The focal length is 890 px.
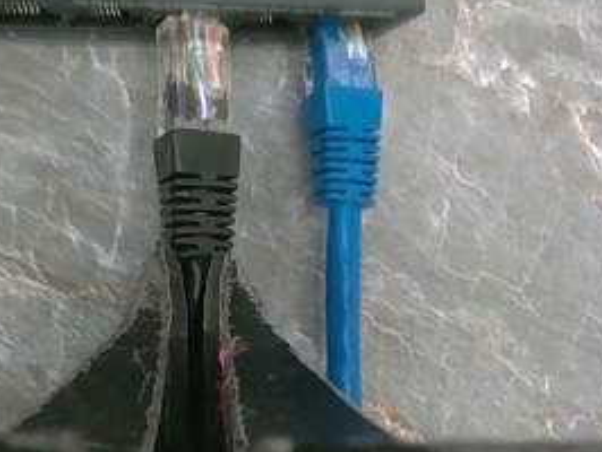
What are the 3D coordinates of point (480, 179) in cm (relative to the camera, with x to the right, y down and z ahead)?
(3.9, -1.0, 19.8)

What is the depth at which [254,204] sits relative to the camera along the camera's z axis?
6.73 inches

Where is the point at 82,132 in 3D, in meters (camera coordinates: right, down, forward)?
(-0.039, -0.017, 0.156)

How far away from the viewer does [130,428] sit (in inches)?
3.16

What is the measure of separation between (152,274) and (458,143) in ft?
0.291

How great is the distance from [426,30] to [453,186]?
35 mm

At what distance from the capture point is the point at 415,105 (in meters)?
0.193

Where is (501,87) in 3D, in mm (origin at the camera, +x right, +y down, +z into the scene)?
(45, -32, 205)

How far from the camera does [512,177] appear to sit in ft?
0.666

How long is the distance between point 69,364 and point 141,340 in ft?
0.168

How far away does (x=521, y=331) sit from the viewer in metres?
0.198

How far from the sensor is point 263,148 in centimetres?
17.4

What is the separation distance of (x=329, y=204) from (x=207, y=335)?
64 mm

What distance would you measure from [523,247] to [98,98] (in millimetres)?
100

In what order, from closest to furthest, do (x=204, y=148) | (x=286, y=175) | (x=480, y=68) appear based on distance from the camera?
(x=204, y=148)
(x=286, y=175)
(x=480, y=68)

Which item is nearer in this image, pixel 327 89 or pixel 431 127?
pixel 327 89

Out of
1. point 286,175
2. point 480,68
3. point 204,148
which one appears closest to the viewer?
point 204,148

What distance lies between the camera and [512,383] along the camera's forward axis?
195 mm

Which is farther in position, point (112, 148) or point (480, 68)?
point (480, 68)

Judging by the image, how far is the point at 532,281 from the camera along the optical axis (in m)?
0.202

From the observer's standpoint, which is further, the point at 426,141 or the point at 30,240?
the point at 426,141

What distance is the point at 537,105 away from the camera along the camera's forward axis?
21.0 cm

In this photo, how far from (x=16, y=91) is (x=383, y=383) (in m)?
0.090
